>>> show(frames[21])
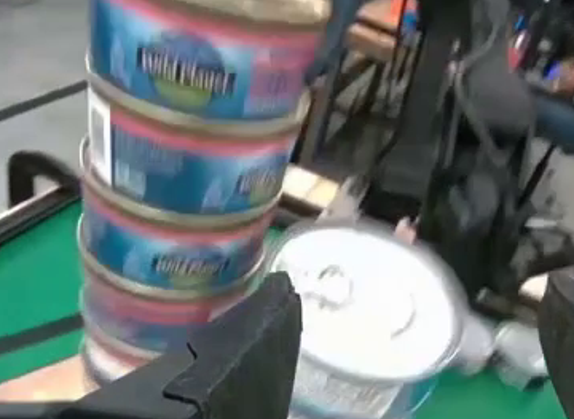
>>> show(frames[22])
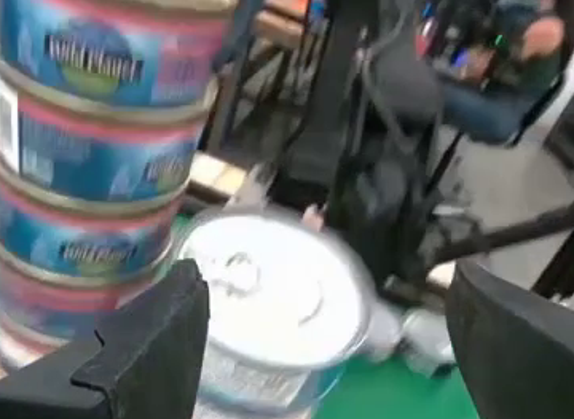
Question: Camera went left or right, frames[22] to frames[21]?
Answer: left

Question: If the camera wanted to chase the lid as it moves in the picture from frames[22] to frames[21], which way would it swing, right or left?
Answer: right

